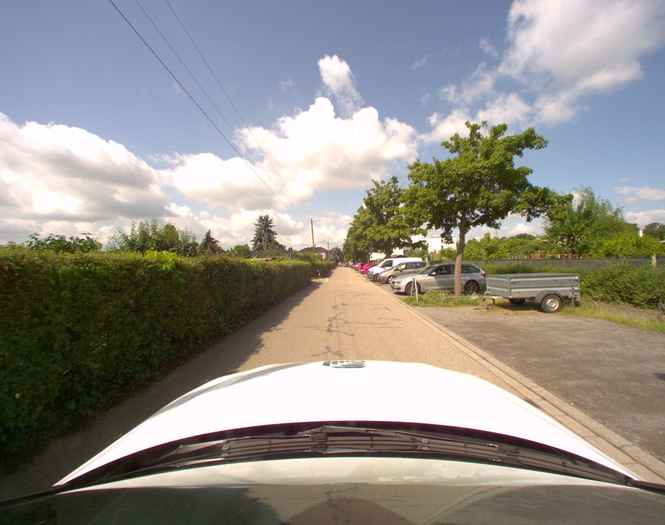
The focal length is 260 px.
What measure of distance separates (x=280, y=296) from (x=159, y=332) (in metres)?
7.83

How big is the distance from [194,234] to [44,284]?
11.4 m

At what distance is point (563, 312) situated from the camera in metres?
7.19

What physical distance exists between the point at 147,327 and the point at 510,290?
28.0ft

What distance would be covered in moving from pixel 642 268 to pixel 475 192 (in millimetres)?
5264

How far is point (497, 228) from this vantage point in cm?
1022

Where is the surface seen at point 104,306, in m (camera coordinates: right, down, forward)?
(-2.43, 0.47, 2.89)

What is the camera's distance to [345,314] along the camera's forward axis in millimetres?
7825

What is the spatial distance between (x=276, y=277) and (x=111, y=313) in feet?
24.1

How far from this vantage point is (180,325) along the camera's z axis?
425 cm

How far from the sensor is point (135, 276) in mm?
3299

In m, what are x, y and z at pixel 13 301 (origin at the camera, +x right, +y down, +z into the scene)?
(-2.55, 0.31, 2.19)

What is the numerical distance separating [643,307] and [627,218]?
31.1 metres

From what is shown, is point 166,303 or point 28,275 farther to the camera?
point 166,303

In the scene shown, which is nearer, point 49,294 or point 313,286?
point 49,294

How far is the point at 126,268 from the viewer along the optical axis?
125 inches

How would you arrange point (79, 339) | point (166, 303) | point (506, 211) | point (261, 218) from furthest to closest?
point (261, 218) → point (506, 211) → point (166, 303) → point (79, 339)

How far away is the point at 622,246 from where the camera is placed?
11.0 m

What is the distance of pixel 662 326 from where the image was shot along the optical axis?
5.34 m

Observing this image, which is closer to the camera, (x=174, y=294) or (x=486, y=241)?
(x=174, y=294)

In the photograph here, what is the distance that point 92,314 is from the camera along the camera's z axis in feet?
9.21

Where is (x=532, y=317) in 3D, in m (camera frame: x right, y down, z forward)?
(5.28, 1.43, 6.79)

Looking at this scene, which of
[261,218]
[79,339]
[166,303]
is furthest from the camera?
[261,218]
